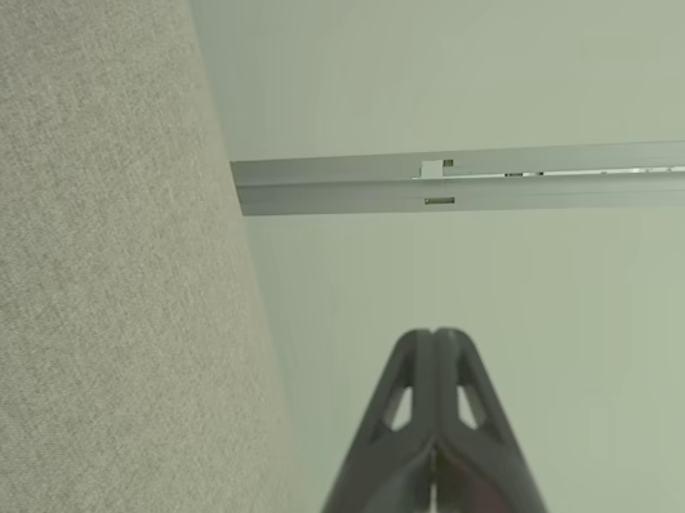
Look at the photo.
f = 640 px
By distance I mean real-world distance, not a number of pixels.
d(pixel [66, 504], pixel [570, 277])	655 mm
lens-to-pixel [431, 143] distance	710 mm
nearer to lens (pixel [274, 453] / pixel [570, 277])	Pixel [274, 453]
more distant: pixel [63, 45] or pixel [327, 83]	Pixel [327, 83]
pixel [311, 406] distance to camera	927 mm
pixel [311, 406] → pixel [431, 143] length	436 mm
lens-to-pixel [66, 504] distance	225 mm
range pixel [63, 45] to pixel [274, 453]	309 mm
